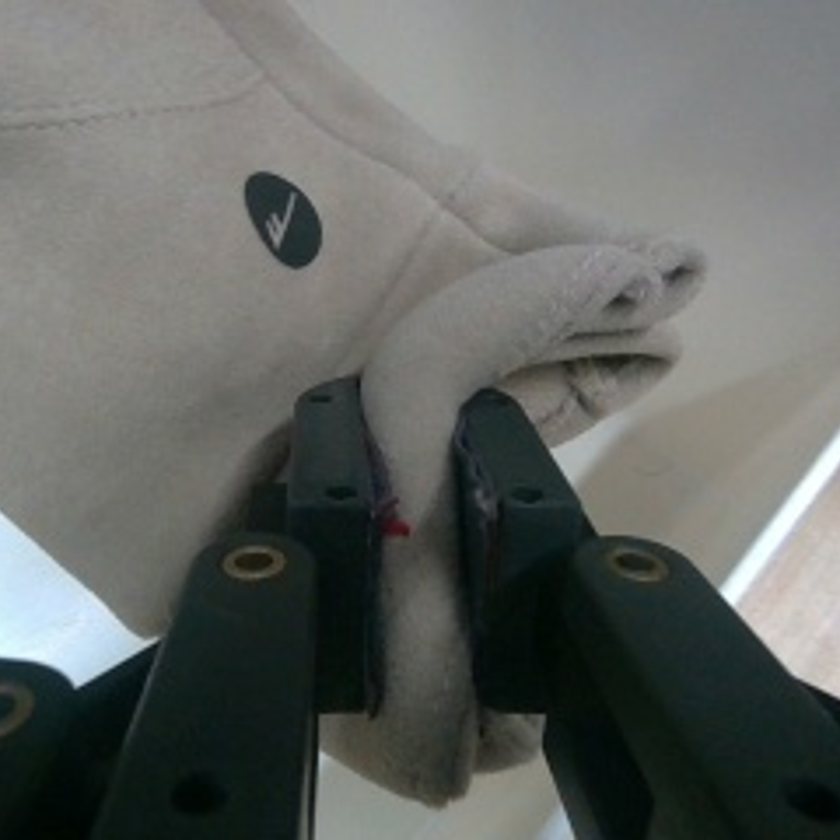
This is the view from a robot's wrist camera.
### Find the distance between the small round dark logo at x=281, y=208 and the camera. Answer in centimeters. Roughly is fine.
13cm

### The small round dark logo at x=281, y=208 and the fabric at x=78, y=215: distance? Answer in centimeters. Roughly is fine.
4cm

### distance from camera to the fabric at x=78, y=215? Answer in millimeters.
104mm

